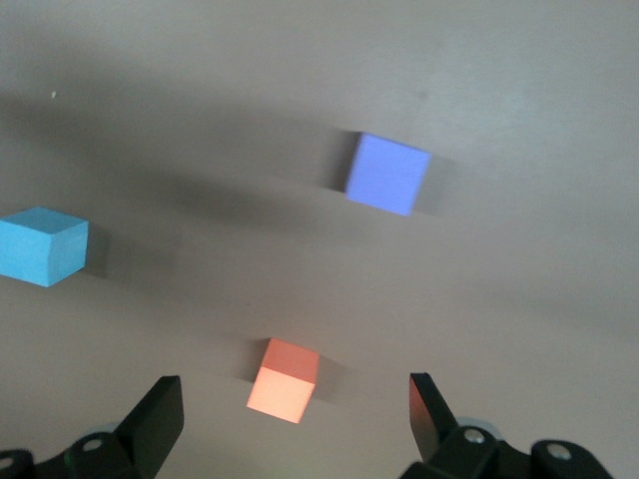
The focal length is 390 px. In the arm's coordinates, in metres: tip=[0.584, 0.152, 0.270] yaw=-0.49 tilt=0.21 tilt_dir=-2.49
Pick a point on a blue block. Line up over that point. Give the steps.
Blue block: pixel (43, 241)
Where the gripper would land: (331, 219)
Error right in the image ≈ -0.290 m
Error up in the image ≈ -0.011 m
Image right, in the arm's axes = (cos(yaw), sin(yaw)) = (cos(-0.49), sin(-0.49)) = (0.882, -0.471)
Image up, in the arm's axes = (-sin(yaw), cos(yaw)) = (0.471, 0.882)
Move = error right * image right + error up * image up = -0.290 * (0.882, -0.471) + (-0.011) * (0.471, 0.882) = (-0.261, 0.127) m
New position = tip + move = (0.584, 0.152) + (-0.261, 0.127) = (0.323, 0.279) m
Length of the move = sqrt((-0.261)^2 + 0.127^2) = 0.290 m
Lined up to begin with (within 0.02 m)? 0.290 >= 0.02, so no
